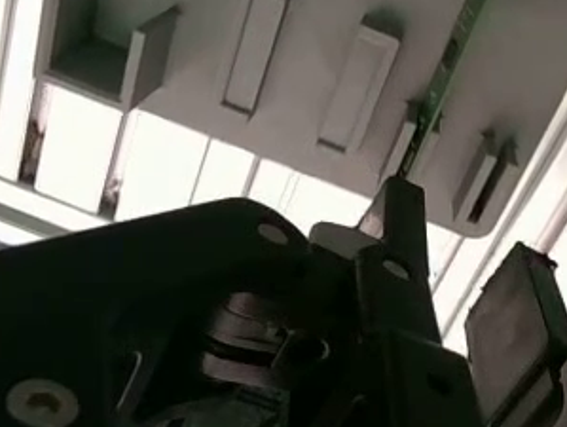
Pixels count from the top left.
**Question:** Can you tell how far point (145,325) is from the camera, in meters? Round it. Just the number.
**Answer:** 0.09

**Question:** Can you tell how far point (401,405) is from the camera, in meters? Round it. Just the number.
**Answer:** 0.08

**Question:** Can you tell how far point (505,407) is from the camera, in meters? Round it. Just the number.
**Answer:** 0.12

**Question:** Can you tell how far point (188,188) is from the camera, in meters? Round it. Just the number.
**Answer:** 0.37

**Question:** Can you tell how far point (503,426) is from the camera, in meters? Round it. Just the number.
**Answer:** 0.12

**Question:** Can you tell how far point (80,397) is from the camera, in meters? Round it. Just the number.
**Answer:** 0.08

